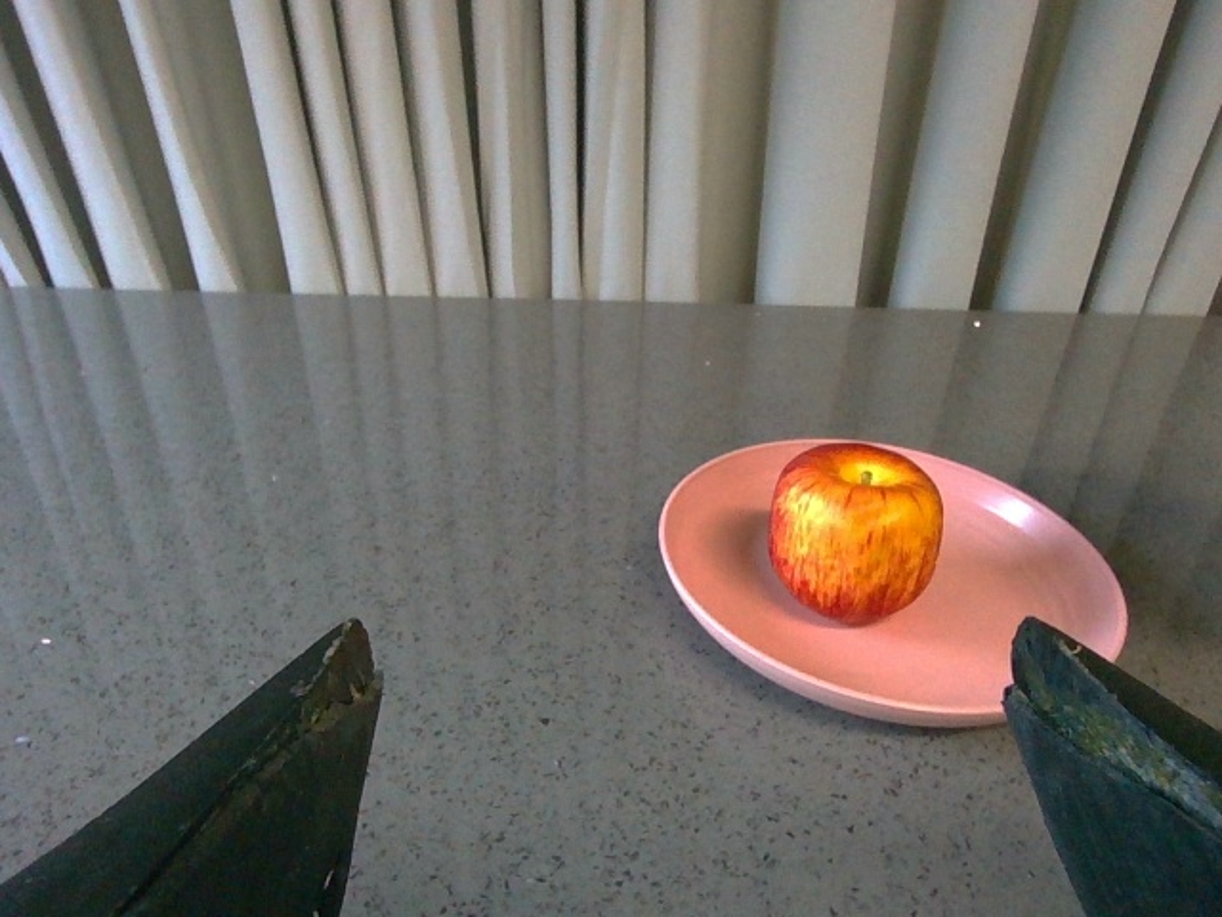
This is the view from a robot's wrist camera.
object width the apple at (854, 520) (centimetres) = 6.7
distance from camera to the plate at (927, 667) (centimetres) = 30.6
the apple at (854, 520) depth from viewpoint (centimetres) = 29.0
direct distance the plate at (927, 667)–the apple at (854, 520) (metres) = 0.072
